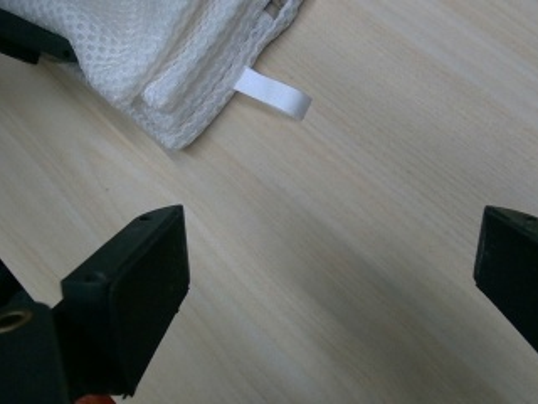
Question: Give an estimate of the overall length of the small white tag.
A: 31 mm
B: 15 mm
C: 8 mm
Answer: A

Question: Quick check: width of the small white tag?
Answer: 11 mm

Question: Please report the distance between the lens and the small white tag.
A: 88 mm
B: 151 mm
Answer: B

